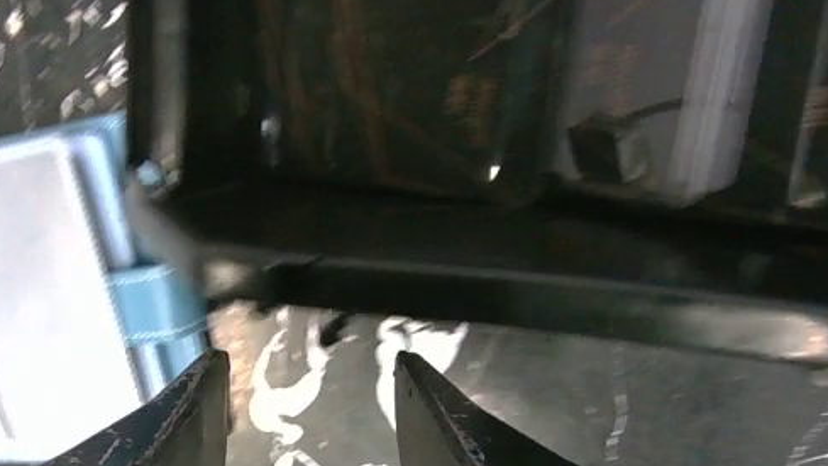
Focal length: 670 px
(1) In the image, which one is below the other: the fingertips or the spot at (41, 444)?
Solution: In the image, the spot at (41, 444) is below the fingertips.
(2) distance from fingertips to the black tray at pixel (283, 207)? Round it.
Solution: That's about 0.04 metres.
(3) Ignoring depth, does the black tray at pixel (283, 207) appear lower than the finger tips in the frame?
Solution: No.
